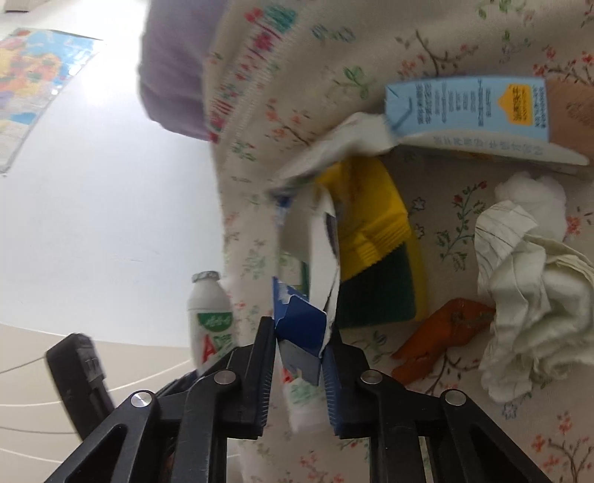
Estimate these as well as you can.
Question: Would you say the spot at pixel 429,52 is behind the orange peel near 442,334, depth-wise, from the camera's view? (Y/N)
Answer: N

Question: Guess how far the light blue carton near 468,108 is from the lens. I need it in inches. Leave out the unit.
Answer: 2.8

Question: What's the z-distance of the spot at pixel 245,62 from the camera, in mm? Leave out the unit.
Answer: 110

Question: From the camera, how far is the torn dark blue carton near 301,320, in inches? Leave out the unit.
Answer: 3.8

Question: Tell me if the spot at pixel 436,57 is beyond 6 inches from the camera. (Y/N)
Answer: N

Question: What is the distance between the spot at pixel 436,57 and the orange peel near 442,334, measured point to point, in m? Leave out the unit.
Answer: 0.132

